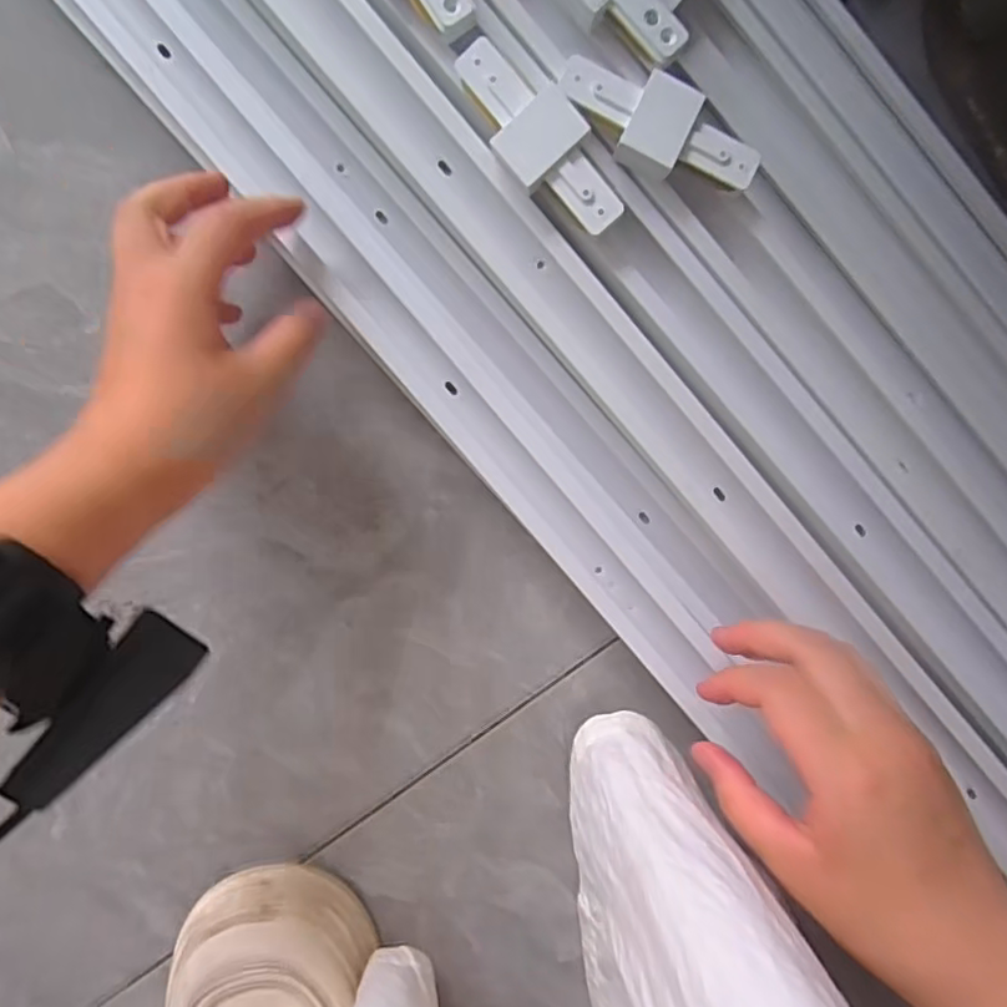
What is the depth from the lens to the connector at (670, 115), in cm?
30.4
